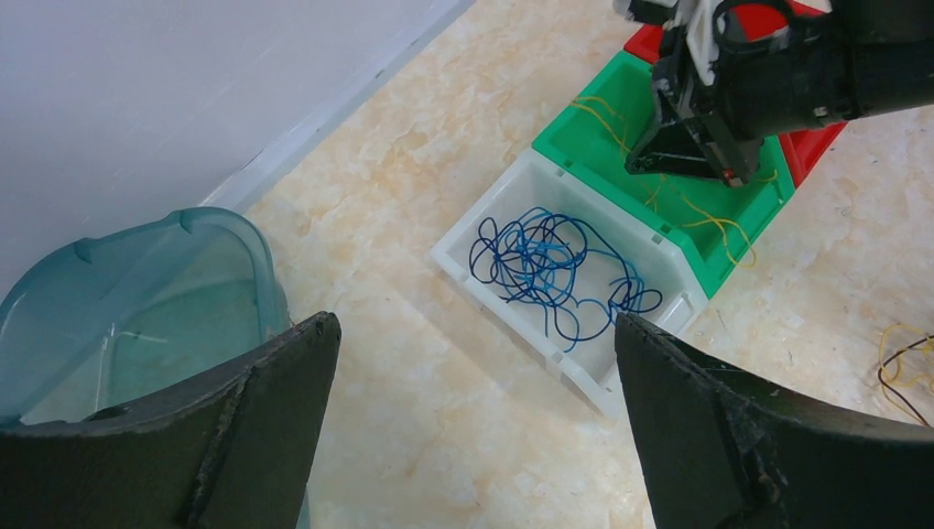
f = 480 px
Tell me which is farther from the gripper's fingertips, the green plastic bin at 575,142 or the shallow white plastic bin at 533,184.
the green plastic bin
The red plastic bin at 805,143 stays where it is. Does the green plastic bin at 575,142 need to be moved left or right to reach it?
right
